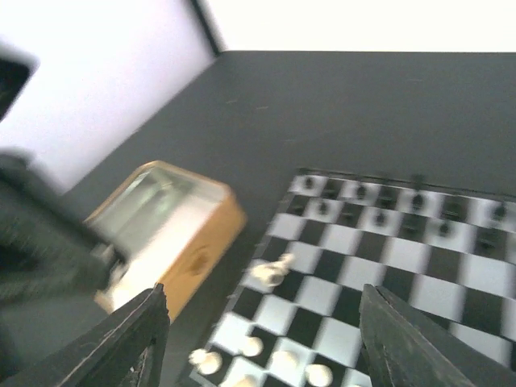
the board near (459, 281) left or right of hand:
right
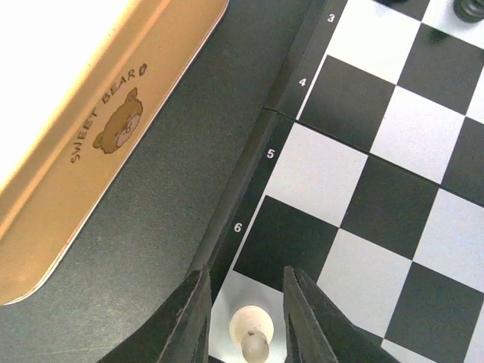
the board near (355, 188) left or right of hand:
right
